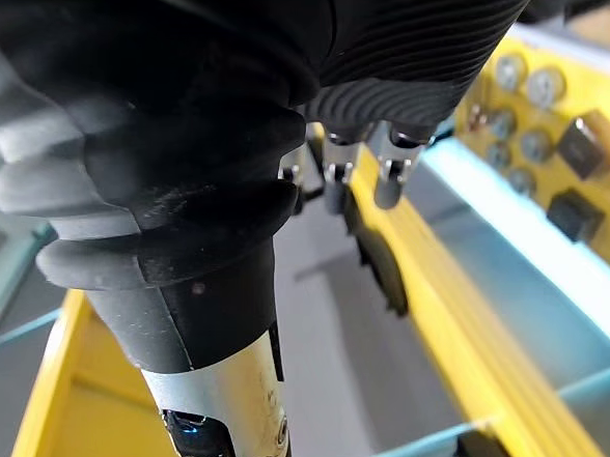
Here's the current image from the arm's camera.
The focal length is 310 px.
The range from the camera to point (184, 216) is 60 mm.
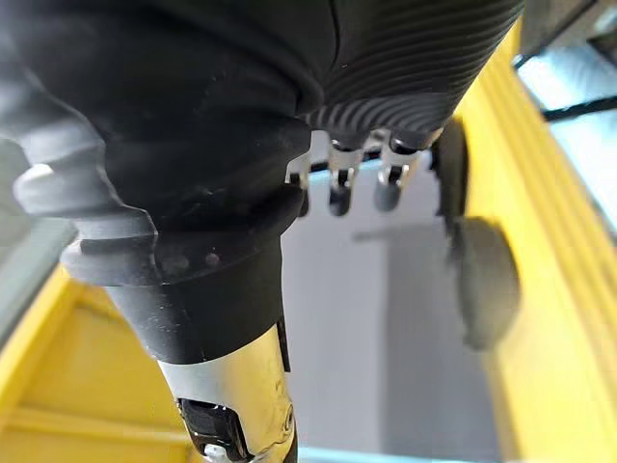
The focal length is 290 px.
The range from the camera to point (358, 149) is 138 mm.
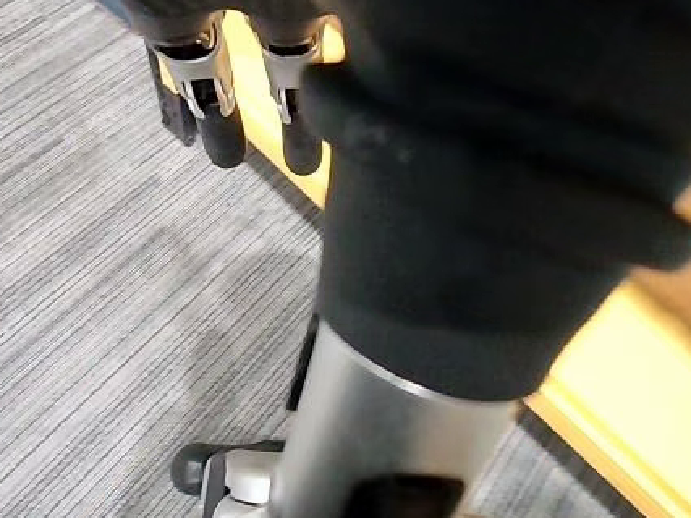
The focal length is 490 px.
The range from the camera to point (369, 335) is 80 mm.
